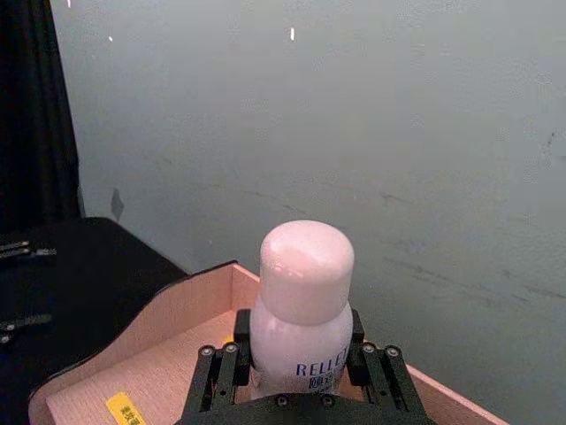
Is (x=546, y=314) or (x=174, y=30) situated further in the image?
(x=174, y=30)

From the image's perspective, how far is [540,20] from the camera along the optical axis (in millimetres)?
219

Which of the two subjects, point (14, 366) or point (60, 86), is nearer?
point (14, 366)

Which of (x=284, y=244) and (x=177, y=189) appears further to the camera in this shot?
(x=177, y=189)

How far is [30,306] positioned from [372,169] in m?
0.489

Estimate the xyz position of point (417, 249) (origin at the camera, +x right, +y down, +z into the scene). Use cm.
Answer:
(12.2, 3.3, 31.0)

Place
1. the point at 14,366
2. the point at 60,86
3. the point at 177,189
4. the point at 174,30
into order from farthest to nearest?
the point at 60,86 > the point at 177,189 > the point at 174,30 > the point at 14,366

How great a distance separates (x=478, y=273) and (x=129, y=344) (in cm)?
29.3

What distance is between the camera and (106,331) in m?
0.445

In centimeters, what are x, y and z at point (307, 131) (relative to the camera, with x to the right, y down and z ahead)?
(2.8, -8.5, 36.5)

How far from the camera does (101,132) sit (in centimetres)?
74.2

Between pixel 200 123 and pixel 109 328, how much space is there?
0.301 meters

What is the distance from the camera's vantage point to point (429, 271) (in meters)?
0.307

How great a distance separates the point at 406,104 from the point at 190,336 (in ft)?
0.927

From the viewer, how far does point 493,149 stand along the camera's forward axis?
25.3 cm

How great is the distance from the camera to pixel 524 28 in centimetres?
22.5

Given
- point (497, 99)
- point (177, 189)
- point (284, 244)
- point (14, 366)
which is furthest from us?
point (177, 189)

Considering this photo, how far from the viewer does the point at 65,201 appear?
2.894ft

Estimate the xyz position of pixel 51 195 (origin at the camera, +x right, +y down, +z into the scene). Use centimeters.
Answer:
(-56.6, -4.3, 85.5)

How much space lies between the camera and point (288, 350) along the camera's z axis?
12.4 centimetres

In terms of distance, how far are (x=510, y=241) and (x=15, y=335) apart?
39.6cm

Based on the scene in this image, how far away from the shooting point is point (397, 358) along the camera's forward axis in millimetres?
135

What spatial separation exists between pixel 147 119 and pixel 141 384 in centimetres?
45.3
